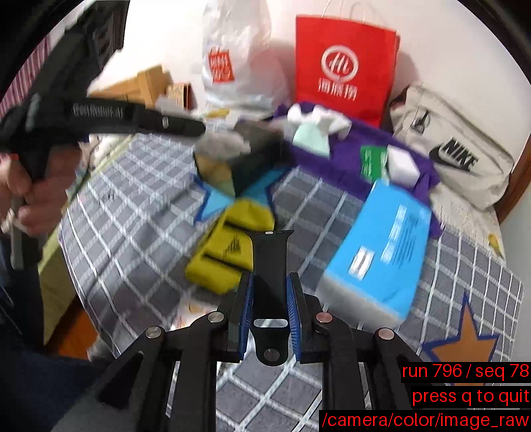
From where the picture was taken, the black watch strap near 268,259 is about 131 millimetres away.
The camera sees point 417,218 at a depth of 187 millimetres.
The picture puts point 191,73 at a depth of 656 millimetres.
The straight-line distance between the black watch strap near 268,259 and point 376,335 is 82 millimetres.
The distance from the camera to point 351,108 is 389 millimetres.
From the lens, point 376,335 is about 66 millimetres away.
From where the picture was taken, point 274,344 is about 109 millimetres away.
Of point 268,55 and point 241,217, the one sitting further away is point 268,55.
